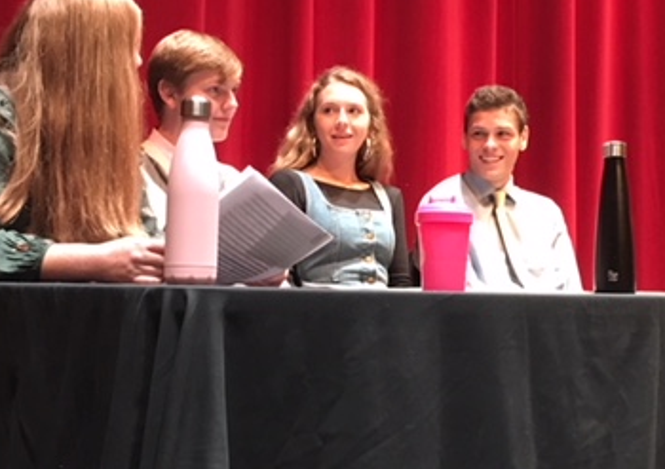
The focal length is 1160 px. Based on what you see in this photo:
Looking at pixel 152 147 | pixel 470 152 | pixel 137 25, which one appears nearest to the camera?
pixel 137 25

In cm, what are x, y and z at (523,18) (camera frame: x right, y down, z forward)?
(68, -77, 408)

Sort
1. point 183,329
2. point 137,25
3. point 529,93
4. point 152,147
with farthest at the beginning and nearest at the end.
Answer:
1. point 529,93
2. point 152,147
3. point 137,25
4. point 183,329

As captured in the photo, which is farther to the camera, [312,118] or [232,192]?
[312,118]

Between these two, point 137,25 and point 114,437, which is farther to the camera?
point 137,25

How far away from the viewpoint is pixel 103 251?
55.1 inches

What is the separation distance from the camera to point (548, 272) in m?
2.88

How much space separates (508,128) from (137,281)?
1797 millimetres

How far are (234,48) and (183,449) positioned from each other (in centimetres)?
269

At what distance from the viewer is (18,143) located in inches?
61.2

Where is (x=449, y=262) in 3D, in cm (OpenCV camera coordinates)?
(14, 3, 141)

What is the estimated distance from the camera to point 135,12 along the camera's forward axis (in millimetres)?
1675

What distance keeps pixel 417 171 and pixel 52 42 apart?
226 cm

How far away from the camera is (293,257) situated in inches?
54.3

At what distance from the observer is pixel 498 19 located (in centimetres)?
402

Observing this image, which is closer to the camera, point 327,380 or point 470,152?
point 327,380

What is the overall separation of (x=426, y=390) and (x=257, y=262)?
1.07 ft

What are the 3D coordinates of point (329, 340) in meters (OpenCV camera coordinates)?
(0.00, 0.10, 1.13)

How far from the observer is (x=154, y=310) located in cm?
110

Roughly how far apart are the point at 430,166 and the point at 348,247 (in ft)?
3.72

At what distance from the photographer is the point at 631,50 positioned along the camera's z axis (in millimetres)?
4144

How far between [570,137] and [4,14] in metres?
1.88

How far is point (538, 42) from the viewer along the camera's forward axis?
160 inches
